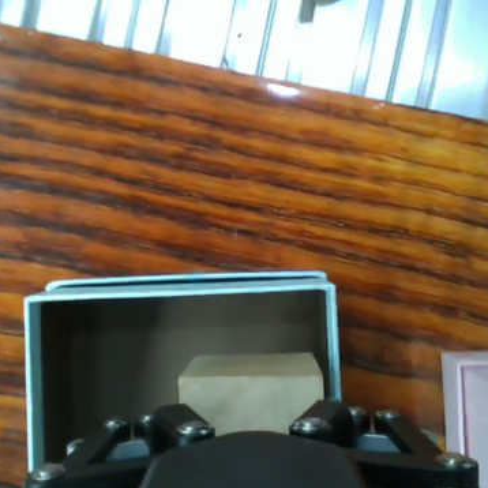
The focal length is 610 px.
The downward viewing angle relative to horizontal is 90°.
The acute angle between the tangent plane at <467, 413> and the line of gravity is 7°.
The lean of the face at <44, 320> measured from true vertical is 2°.
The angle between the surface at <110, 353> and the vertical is 86°.
